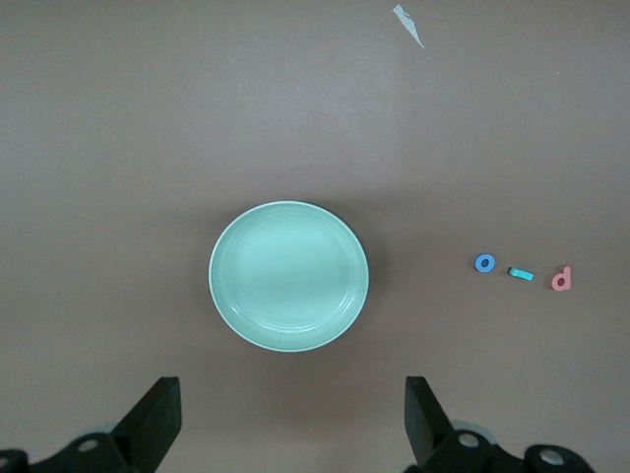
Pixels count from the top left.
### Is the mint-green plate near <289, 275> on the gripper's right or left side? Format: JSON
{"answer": "left"}

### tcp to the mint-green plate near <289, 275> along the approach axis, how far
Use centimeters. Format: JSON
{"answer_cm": 33.2}

